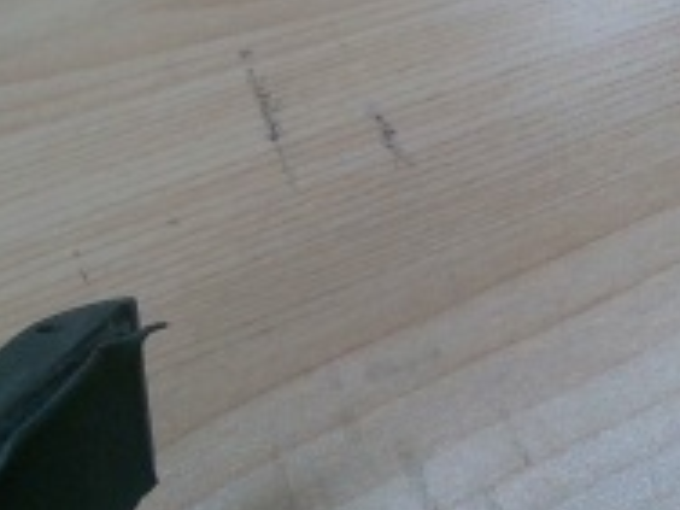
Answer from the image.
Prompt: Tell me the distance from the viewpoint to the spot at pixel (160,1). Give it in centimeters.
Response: ~19.4 centimeters.

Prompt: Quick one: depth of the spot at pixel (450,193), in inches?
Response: ~5.8 inches.

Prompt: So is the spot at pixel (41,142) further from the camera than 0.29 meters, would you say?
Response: No.

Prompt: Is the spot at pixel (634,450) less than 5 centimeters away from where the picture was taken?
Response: No.

